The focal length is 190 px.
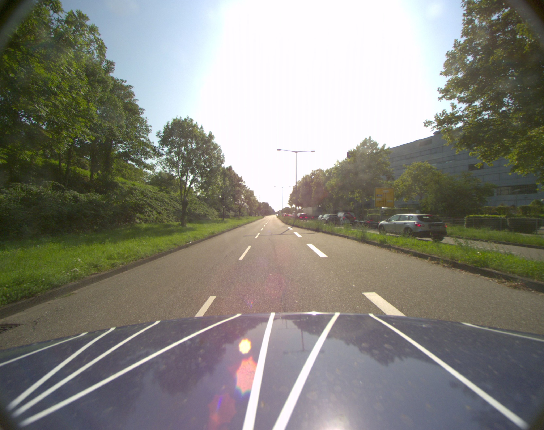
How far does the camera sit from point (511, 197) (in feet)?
156

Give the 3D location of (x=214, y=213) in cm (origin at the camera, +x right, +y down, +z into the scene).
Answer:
(-1155, -79, 3750)

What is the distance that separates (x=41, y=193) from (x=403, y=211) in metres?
55.5

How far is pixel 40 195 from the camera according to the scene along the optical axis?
410 inches

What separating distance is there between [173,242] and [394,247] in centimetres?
982

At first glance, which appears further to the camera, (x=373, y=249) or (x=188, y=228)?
(x=188, y=228)

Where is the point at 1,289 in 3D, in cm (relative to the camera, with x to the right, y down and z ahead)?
(-526, 139, 370)

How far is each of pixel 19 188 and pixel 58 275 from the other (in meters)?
10.9

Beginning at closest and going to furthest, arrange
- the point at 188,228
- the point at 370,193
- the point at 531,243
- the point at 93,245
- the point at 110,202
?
the point at 93,245 < the point at 531,243 < the point at 110,202 < the point at 188,228 < the point at 370,193

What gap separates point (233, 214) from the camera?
171 ft

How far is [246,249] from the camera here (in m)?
9.23

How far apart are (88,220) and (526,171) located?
29142mm

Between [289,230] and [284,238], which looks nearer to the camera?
[284,238]

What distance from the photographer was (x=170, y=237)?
449 inches

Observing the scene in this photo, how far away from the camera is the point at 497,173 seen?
5334cm

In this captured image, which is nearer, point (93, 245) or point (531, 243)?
point (93, 245)

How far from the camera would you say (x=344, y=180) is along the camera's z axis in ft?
103

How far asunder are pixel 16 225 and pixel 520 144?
88.3 feet

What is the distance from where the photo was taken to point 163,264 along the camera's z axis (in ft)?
22.1

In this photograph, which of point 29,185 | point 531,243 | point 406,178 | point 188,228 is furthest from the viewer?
point 406,178

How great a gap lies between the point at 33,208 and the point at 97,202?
3.27 metres

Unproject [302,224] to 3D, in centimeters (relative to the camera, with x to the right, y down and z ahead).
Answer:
(314, 80, 2016)

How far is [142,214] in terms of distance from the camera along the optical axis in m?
16.2
